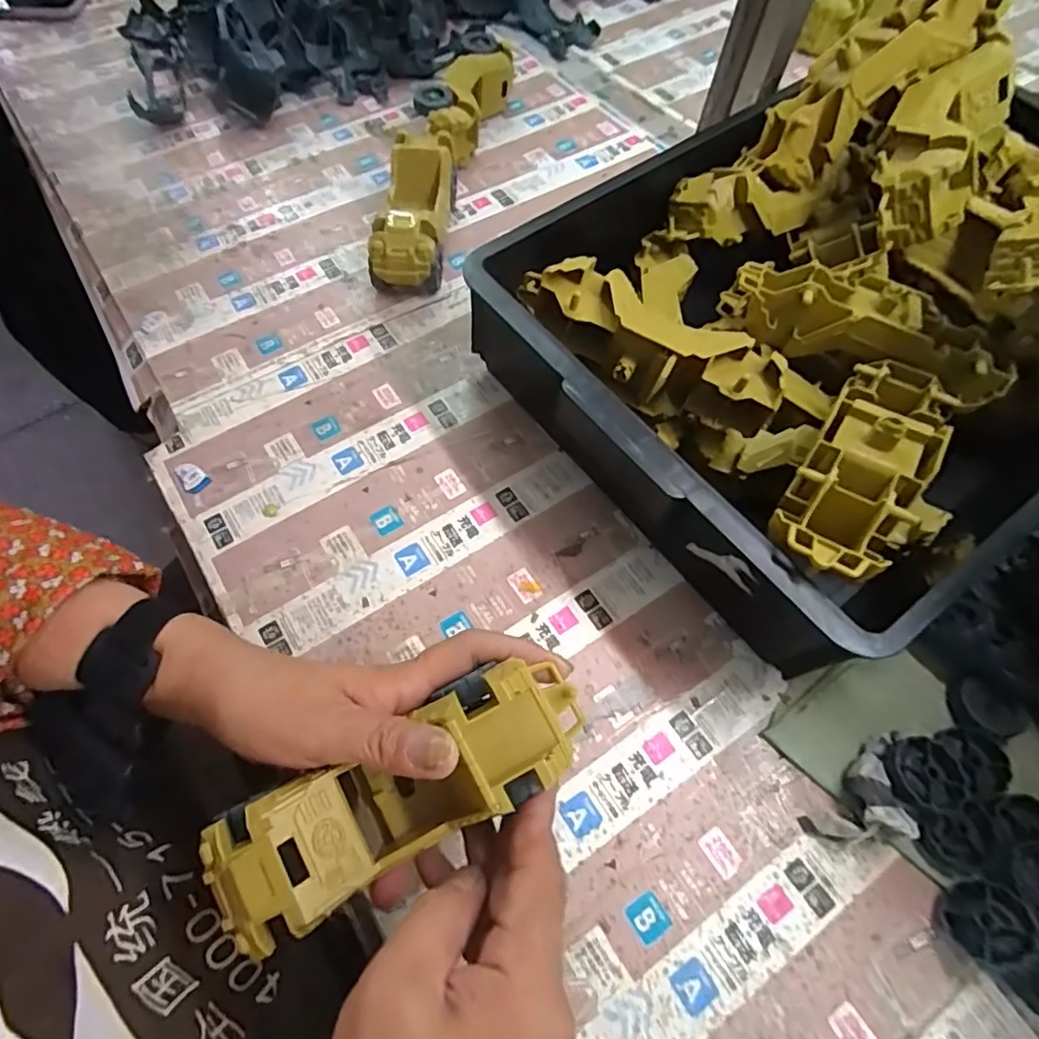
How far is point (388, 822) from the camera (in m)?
0.24
